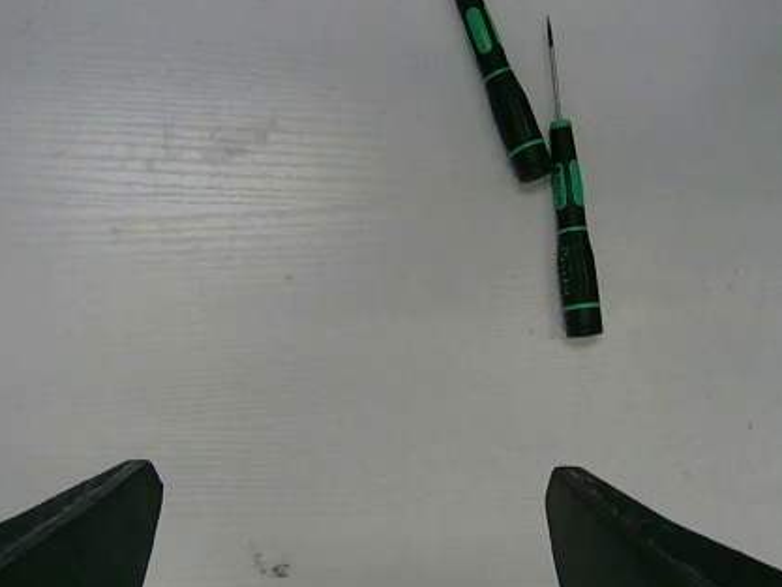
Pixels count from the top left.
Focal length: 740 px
How far am I from the screwdriver located at [576, 257], measured at the fingertips? I need it in inches. Round it.
=> 8 inches in a straight line.
